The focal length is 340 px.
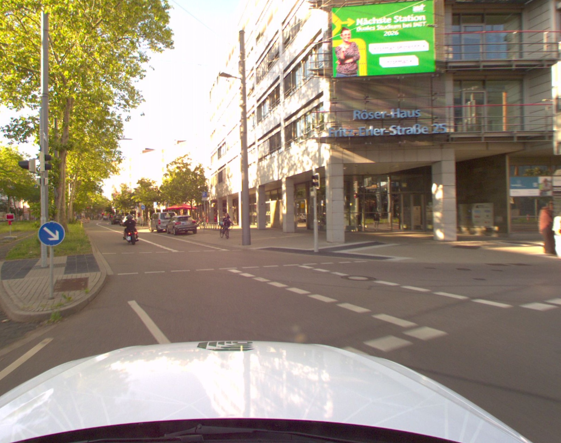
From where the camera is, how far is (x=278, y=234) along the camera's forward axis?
19.4 meters

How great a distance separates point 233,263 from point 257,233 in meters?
11.3

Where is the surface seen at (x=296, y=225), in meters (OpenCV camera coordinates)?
(0.99, 0.25, 26.52)

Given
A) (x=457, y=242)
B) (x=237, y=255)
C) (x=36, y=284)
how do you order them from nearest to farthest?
(x=36, y=284) < (x=237, y=255) < (x=457, y=242)

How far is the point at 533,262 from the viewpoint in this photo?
10.5m

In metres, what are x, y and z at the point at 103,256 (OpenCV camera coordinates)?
(-5.48, 1.07, 9.64)

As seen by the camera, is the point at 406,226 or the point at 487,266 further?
the point at 406,226

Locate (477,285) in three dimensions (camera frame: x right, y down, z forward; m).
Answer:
(3.46, 1.14, 6.92)

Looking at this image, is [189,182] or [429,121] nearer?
[429,121]

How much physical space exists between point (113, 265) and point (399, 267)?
720 centimetres

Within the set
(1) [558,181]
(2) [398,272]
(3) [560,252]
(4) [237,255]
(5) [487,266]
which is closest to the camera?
(2) [398,272]

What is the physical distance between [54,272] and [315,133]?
12.8 metres

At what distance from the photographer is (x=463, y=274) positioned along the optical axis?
8164 millimetres

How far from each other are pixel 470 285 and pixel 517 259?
553 cm

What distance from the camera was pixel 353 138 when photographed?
1737 centimetres

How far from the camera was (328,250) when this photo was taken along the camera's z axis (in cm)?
1335

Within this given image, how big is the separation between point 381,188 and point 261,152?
9612 millimetres

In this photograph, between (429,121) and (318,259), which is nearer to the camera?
(318,259)

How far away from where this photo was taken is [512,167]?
19880 millimetres

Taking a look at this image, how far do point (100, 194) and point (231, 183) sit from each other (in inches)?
1713

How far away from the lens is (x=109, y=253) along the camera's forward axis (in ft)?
34.2

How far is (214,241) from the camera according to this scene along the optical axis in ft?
55.8

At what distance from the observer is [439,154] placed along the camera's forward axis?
17.9 metres
